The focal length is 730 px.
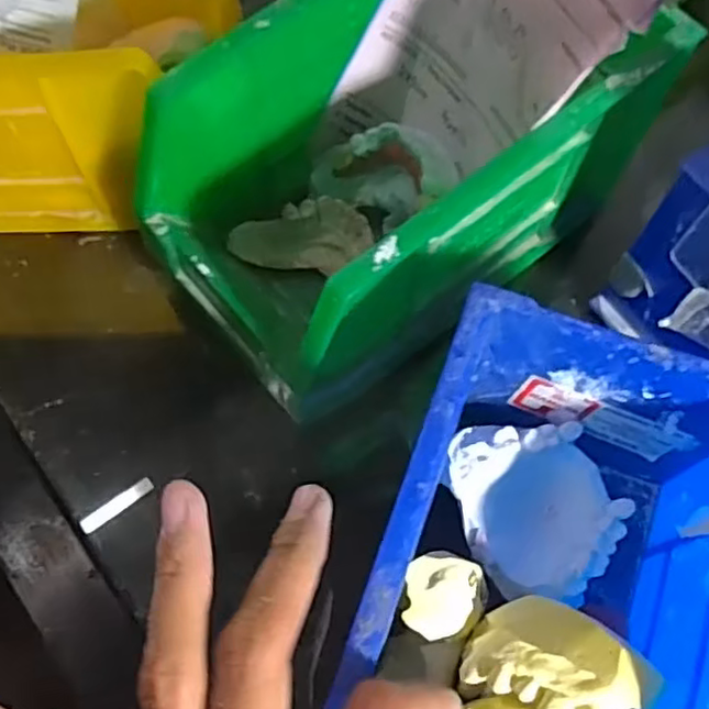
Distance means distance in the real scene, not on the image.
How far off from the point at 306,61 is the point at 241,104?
0.094 feet

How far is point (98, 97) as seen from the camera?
0.264 meters

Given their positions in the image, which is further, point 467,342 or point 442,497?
point 442,497

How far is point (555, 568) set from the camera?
234 millimetres

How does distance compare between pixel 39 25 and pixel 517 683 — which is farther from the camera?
pixel 39 25

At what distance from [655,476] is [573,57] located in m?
0.145

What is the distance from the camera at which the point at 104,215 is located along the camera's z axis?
318mm

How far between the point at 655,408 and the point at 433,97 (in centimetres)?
14.8

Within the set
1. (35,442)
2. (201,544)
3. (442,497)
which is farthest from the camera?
(35,442)

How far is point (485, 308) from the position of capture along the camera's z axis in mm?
212

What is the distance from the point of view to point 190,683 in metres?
0.150

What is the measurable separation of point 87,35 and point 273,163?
0.337ft

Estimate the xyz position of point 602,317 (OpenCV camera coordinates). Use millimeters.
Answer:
(99, -12, 305)

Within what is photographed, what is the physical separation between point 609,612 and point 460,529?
6.7 centimetres

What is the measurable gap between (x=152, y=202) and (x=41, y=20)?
8.2 centimetres

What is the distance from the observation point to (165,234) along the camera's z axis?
0.274 meters

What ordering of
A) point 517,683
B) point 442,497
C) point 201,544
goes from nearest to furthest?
point 201,544 < point 517,683 < point 442,497

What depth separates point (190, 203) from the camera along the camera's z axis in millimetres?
288

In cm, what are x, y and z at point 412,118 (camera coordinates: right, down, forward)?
(2.2, -9.0, 30.7)

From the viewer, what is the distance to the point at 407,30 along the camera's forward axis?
0.295 m

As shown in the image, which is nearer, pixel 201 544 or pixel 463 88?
pixel 201 544

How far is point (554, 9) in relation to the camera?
0.803 feet

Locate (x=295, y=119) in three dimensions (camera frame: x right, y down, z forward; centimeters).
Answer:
(-2.4, -8.7, 29.5)
